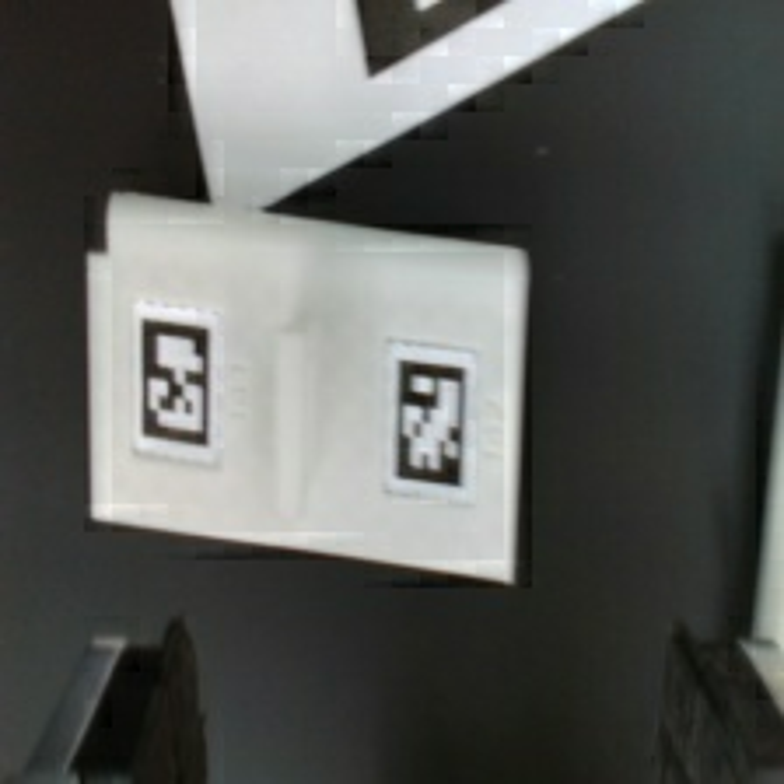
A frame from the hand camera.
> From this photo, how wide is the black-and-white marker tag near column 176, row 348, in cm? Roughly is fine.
2 centimetres
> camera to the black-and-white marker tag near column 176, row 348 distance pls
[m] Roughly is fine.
0.16 metres
